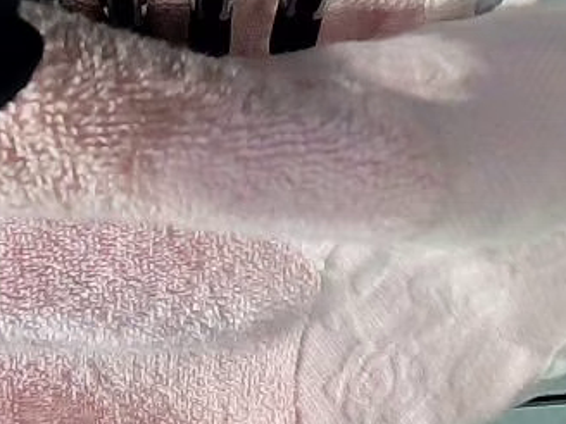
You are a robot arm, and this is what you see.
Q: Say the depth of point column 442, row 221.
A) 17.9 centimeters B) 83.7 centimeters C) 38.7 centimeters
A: A)
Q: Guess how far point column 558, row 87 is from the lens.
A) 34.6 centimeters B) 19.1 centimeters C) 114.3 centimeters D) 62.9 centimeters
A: B)
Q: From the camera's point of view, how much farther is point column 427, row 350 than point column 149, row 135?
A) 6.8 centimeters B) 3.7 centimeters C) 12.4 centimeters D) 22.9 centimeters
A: C)
